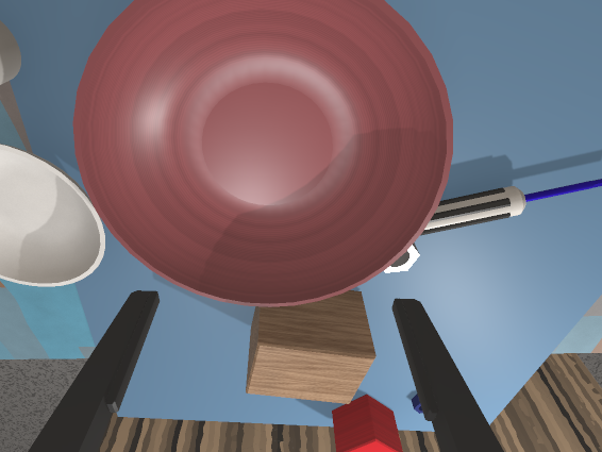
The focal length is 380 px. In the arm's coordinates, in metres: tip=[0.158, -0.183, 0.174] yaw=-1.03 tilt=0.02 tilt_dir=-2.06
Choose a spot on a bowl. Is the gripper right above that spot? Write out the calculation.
Bowl: at (263, 136)
Spot straight below the gripper: (279, 130)
Offset right in the image ≈ -0.008 m
Offset up in the image ≈ -0.004 m
Image right, in the arm's axes = (cos(yaw), sin(yaw)) = (cos(-1.03), sin(-1.03)) = (0.515, -0.857)
Image up, in the arm's axes = (-sin(yaw), cos(yaw)) = (0.857, 0.515)
Move = offset right × image right + offset up × image up = -0.008 × (0.515, -0.857) + (-0.004) × (0.857, 0.515) = (-0.008, 0.005) m
Goal = tip + move = (0.158, -0.183) + (-0.008, 0.005) = (0.150, -0.178) m
Distance to move = √((-0.008)² + 0.005²) = 0.009 m
Lined up (within 0.02 m)? 0.009 < 0.02, so yes
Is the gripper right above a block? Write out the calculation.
Block: at (311, 349)
Spot straight below the gripper: (279, 130)
Offset right in the image ≈ 0.023 m
Offset up in the image ≈ -0.120 m
Image right, in the arm's axes = (cos(yaw), sin(yaw)) = (cos(-1.03), sin(-1.03)) = (0.515, -0.857)
Image up, in the arm's axes = (-sin(yaw), cos(yaw)) = (0.857, 0.515)
Move = offset right × image right + offset up × image up = 0.023 × (0.515, -0.857) + (-0.120) × (0.857, 0.515) = (-0.091, -0.082) m
Goal = tip + move = (0.158, -0.183) + (-0.091, -0.082) = (0.067, -0.265) m
Distance to move = √((-0.091)² + (-0.082)²) = 0.122 m
Lined up (within 0.02 m)? 0.122 ≥ 0.02, so no
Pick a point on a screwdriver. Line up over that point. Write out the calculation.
Screwdriver: at (494, 205)
Spot straight below the gripper: (279, 130)
Offset right in the image ≈ 0.127 m
Offset up in the image ≈ -0.038 m
Image right, in the arm's axes = (cos(yaw), sin(yaw)) = (cos(-1.03), sin(-1.03)) = (0.515, -0.857)
Image up, in the arm's axes = (-sin(yaw), cos(yaw)) = (0.857, 0.515)
Move = offset right × image right + offset up × image up = 0.127 × (0.515, -0.857) + (-0.038) × (0.857, 0.515) = (0.033, -0.128) m
Goal = tip + move = (0.158, -0.183) + (0.033, -0.128) = (0.191, -0.311) m
Distance to move = √(0.033² + (-0.128)²) = 0.132 m
Already lined up (within 0.02 m)? 0.132 ≥ 0.02, so no
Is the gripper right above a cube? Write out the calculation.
Cube: at (366, 433)
Spot straight below the gripper: (279, 130)
Offset right in the image ≈ 0.087 m
Offset up in the image ≈ -0.275 m
Image right, in the arm's axes = (cos(yaw), sin(yaw)) = (cos(-1.03), sin(-1.03)) = (0.515, -0.857)
Image up, in the arm's axes = (-sin(yaw), cos(yaw)) = (0.857, 0.515)
Move = offset right × image right + offset up × image up = 0.087 × (0.515, -0.857) + (-0.275) × (0.857, 0.515) = (-0.191, -0.216) m
Goal = tip + move = (0.158, -0.183) + (-0.191, -0.216) = (-0.033, -0.399) m
Distance to move = √((-0.191)² + (-0.216)²) = 0.288 m
Lined up (within 0.02 m)? 0.288 ≥ 0.02, so no
